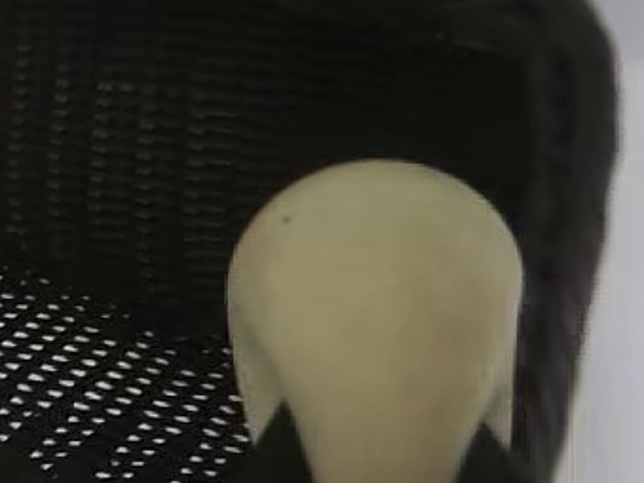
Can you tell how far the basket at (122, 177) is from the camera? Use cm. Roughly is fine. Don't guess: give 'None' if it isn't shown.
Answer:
Its depth is about 34 cm.
